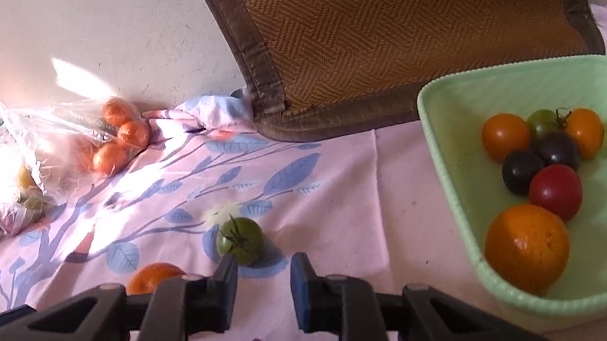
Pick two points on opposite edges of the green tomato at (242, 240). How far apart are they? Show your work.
Real size ≈ 2.9 cm
Endpoints: (219, 227), (263, 252)
Apparent size = √((263 − 219)² + (252 − 227)²) = 51 px
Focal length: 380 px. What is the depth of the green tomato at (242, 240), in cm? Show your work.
Distance from the camera = focal length × real size / apparent size = 380 × 2.9 / 51 = 21.6 cm
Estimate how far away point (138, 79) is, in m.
0.417
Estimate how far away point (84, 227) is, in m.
0.303
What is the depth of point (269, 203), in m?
0.249
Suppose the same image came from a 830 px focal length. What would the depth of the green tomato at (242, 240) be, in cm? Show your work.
Distance from the camera = focal length × real size / apparent size = 830 × 2.9 / 51 = 47.2 cm
